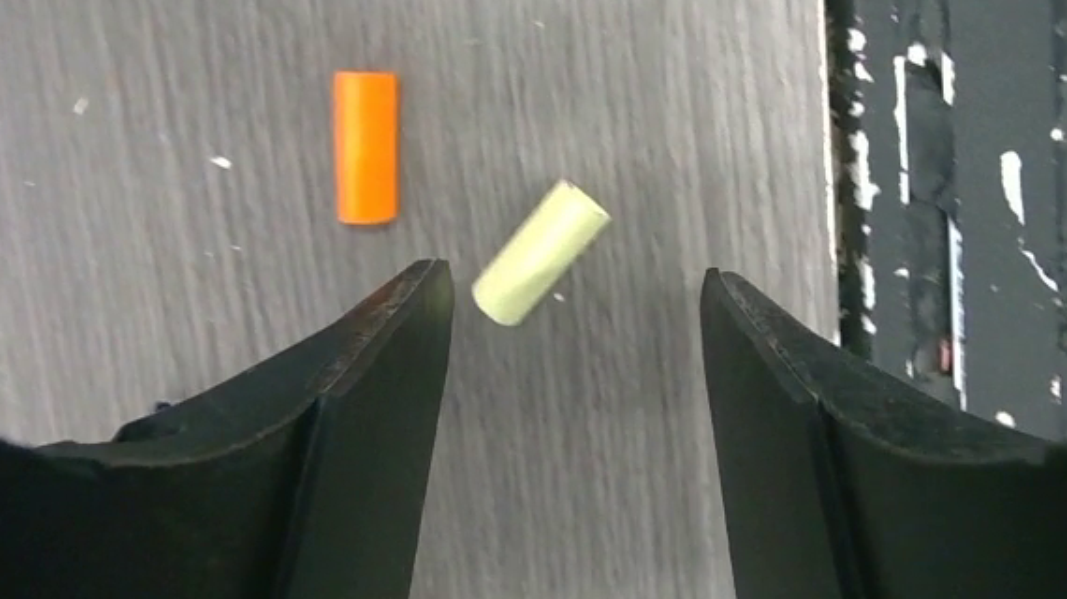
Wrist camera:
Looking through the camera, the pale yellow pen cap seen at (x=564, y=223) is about 16 cm away.
